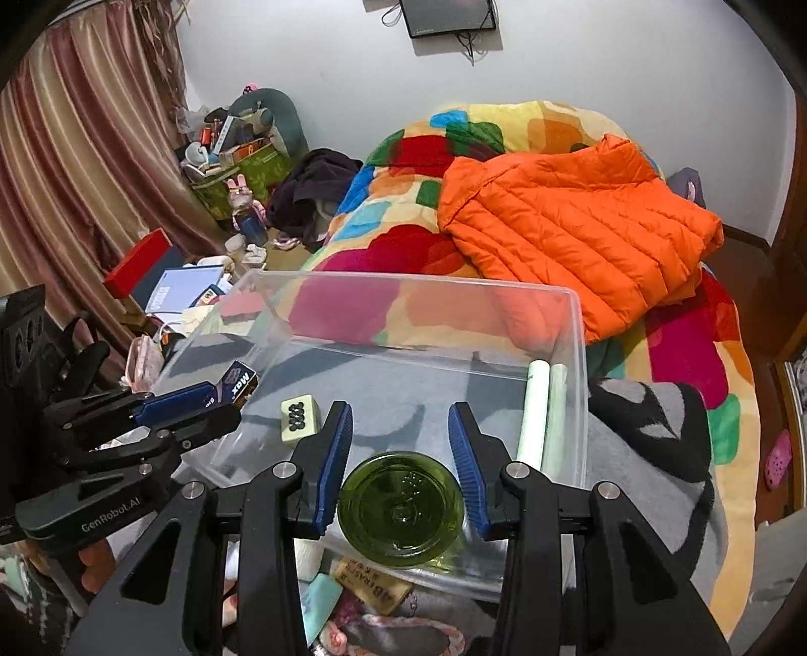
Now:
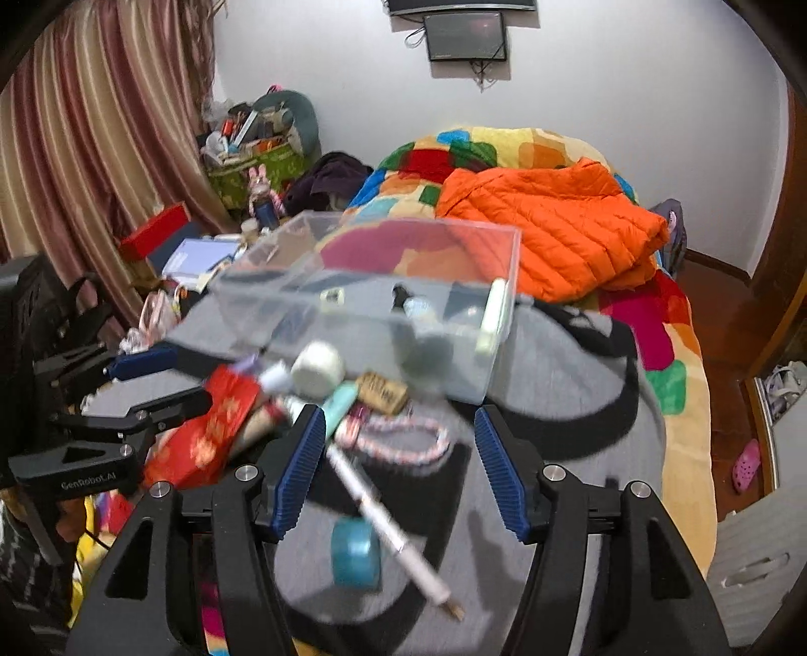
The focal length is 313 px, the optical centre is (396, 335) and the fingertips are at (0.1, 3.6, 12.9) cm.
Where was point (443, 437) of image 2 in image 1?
[457, 643]
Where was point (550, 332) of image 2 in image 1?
[614, 455]
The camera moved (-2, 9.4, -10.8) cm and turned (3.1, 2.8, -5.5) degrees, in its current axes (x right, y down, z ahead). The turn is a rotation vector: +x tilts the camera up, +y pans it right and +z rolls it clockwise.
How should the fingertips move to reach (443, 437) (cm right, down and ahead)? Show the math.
Same point in image 1: (457, 643)
Lens distortion: too large to triangulate
Depth ≈ 19.8 cm
Right of the camera ≈ 3.1 cm
Down from the camera ≈ 6.8 cm
Offset = (right, down, depth) - fingertips = (3.1, 6.8, 19.8) - (0.1, 3.6, 12.9) = (3.0, 3.2, 6.9) cm
If I closed now, would that point be between the fingertips? no
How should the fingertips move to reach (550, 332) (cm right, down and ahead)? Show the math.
Same point in image 1: (614, 455)
Lens distortion: too large to triangulate
Depth ≈ 25.4 cm
Right of the camera ≈ 13.6 cm
Down from the camera ≈ -0.3 cm
Offset = (right, down, depth) - fingertips = (13.6, -0.3, 25.4) - (0.1, 3.6, 12.9) = (13.5, -3.9, 12.5) cm
If I closed now, would that point be between the fingertips? no
